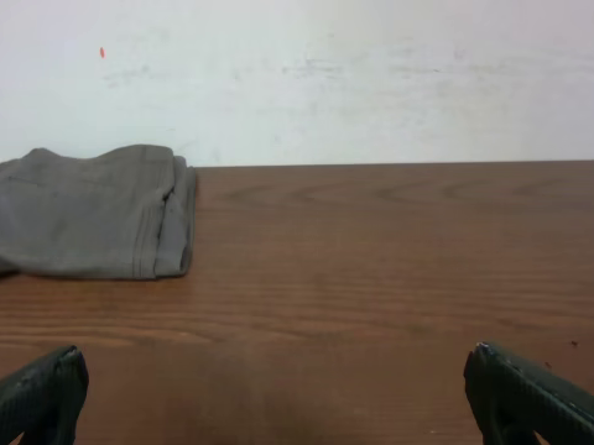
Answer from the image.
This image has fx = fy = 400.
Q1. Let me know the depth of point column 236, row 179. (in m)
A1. 0.571 metres.

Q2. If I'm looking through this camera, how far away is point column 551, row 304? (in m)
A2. 0.365 metres.

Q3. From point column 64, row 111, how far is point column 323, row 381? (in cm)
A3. 51.0 centimetres.

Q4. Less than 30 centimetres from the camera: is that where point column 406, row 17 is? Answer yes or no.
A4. No.

